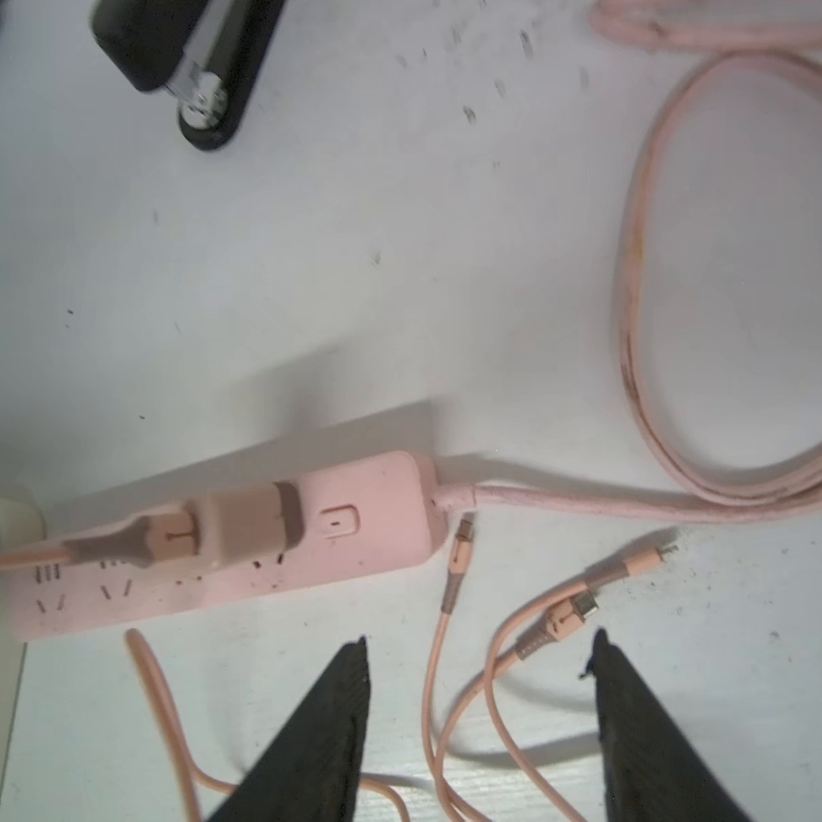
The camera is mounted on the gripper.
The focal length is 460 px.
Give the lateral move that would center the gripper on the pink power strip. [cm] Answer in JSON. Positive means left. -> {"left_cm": 4.1}
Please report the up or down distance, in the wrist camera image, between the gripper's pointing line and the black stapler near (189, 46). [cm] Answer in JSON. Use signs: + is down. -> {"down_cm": -13.4}
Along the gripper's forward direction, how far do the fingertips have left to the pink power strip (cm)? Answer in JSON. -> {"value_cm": 8.5}
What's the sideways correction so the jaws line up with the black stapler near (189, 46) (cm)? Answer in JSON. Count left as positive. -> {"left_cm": 14.0}
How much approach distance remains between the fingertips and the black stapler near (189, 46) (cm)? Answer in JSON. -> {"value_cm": 20.7}
